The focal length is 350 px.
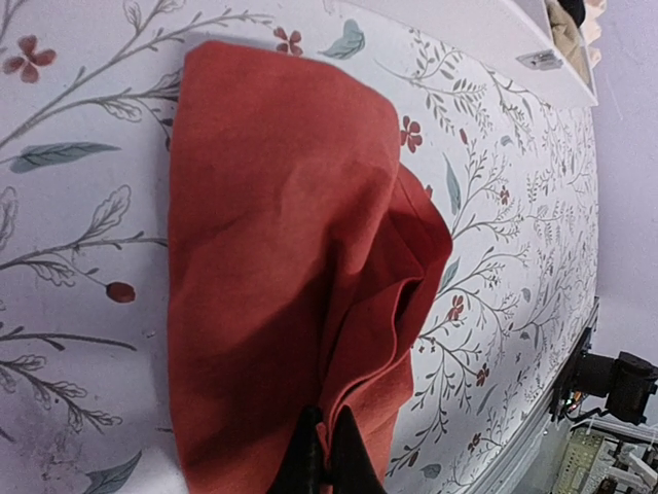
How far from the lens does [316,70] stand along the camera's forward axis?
3.32 inches

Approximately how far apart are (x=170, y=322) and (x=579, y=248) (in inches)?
18.70

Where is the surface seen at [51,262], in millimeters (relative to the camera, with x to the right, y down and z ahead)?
(-70, 5, 70)

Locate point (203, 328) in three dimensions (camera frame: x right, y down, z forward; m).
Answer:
(-0.032, 0.023, 0.086)

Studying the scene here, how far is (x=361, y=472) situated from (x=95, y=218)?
8.7 cm

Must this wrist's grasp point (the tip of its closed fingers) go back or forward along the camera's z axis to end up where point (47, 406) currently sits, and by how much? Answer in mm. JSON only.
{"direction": "back", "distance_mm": 26}

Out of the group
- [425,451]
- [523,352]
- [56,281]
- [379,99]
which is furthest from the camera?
[523,352]

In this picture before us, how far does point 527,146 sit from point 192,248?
0.262 meters

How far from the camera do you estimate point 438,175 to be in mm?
163

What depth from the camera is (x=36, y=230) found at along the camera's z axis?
0.221 feet

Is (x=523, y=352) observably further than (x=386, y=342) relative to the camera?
Yes

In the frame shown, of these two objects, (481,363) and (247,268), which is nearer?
(247,268)

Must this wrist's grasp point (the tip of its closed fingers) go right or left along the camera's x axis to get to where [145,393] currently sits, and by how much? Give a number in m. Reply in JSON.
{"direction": "left", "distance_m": 0.053}

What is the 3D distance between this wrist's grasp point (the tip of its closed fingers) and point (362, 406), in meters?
0.023

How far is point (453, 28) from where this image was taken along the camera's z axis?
0.144 m

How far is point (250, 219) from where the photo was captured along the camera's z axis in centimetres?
8.1

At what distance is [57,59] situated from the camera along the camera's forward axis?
6.5cm

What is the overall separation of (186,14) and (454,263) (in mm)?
163

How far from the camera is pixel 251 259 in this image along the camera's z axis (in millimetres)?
85

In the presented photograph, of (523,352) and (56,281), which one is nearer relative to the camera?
(56,281)

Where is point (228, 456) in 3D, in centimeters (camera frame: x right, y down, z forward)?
(-3.1, 6.9, 9.6)

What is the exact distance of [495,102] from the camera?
201 mm

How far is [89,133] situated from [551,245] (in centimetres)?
35.4

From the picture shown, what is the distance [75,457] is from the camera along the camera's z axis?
0.234ft

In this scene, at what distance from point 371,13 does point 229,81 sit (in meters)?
0.093

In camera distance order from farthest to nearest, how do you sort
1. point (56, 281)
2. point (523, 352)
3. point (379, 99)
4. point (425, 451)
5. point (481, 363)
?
point (523, 352) > point (481, 363) > point (425, 451) > point (379, 99) > point (56, 281)

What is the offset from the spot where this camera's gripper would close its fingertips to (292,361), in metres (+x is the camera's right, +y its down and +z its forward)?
(-0.011, -0.015, 0.011)
